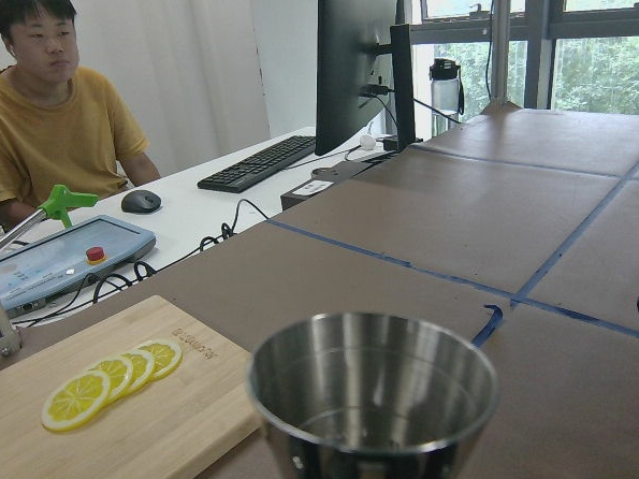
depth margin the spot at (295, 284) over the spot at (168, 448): 227 millimetres.
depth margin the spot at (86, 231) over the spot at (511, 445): 660 millimetres.
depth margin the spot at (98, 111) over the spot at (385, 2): 509 millimetres.
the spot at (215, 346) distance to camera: 472 millimetres.
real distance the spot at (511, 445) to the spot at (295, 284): 303 millimetres.
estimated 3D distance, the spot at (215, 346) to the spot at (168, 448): 119 millimetres.
